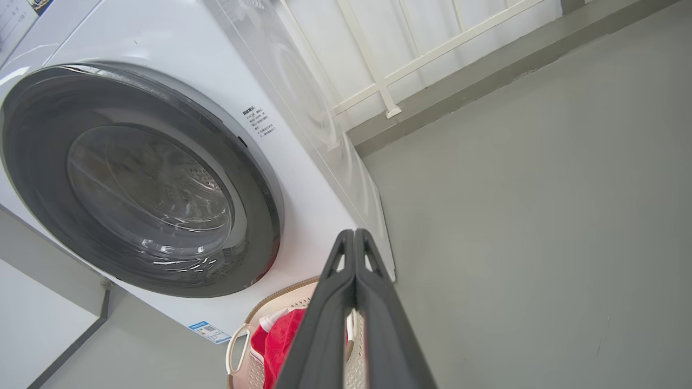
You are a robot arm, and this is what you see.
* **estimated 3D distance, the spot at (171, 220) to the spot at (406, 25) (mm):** 1150
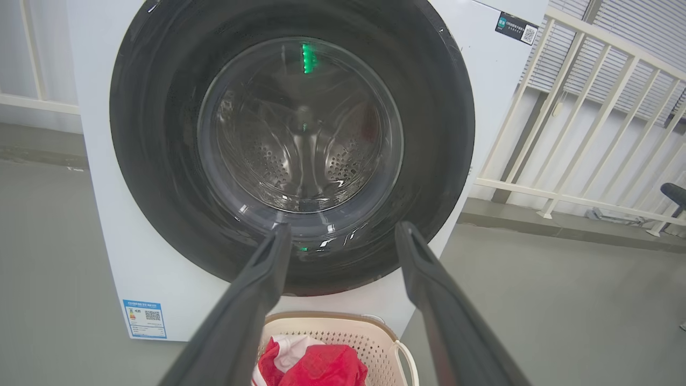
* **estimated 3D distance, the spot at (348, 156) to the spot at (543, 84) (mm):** 1360
